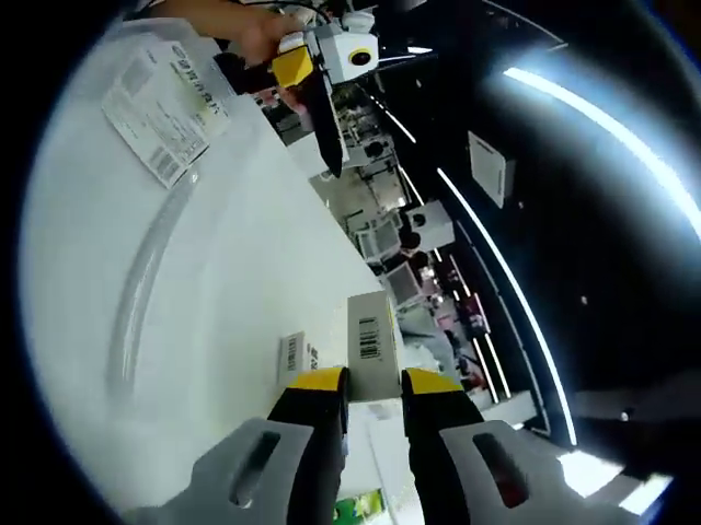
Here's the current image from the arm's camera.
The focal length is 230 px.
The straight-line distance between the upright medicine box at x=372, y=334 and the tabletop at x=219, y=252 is sixteen centimetres.
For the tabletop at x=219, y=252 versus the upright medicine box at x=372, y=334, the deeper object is the tabletop.
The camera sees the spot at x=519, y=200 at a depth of two hundred sixty-six centimetres.
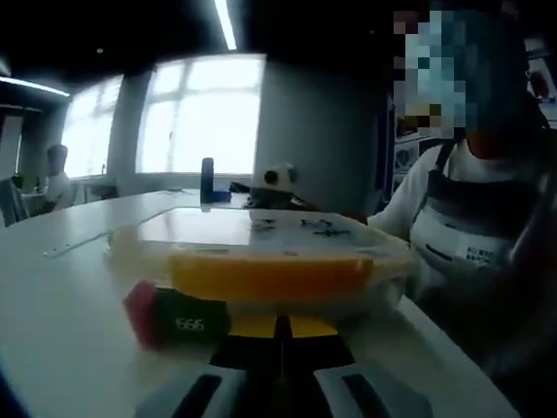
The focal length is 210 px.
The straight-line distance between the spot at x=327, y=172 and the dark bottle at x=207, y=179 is one hundred eighty-three centimetres.
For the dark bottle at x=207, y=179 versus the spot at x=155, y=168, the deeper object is the spot at x=155, y=168.
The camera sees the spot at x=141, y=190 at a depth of two hundred forty-nine centimetres.
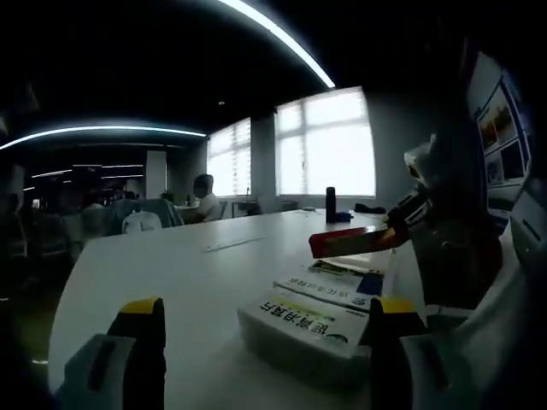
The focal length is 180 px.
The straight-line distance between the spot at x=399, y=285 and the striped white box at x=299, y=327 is twenty-seven centimetres.
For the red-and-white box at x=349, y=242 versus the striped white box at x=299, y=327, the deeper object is the red-and-white box.
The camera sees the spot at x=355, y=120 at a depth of two hundred twenty-three centimetres.
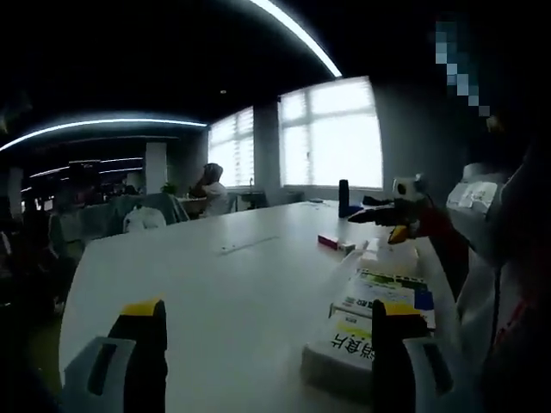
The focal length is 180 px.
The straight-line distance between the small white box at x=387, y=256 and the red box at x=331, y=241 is nineteen centimetres.
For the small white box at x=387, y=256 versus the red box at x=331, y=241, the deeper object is the red box.
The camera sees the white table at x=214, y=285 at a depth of thirty-four centimetres.
